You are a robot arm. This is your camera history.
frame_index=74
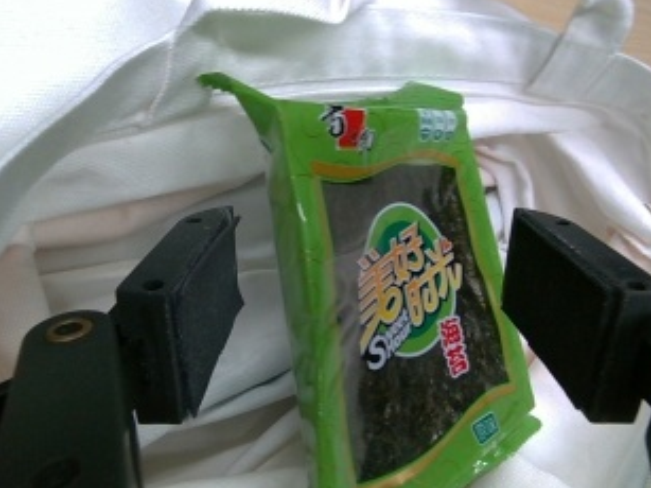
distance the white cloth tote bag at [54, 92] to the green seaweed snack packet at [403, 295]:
11 centimeters
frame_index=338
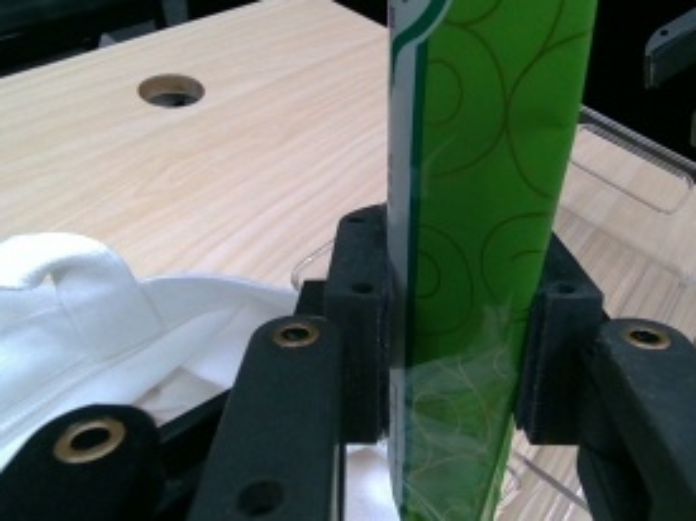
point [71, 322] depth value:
19 centimeters
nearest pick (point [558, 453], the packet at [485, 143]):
The packet at [485, 143]
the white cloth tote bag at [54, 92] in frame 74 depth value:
11 centimeters
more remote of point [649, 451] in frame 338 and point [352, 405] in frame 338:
Point [352, 405] in frame 338
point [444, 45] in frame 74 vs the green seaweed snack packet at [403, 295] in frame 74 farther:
Point [444, 45] in frame 74
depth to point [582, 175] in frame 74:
22 centimeters
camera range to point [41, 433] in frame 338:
6 centimeters
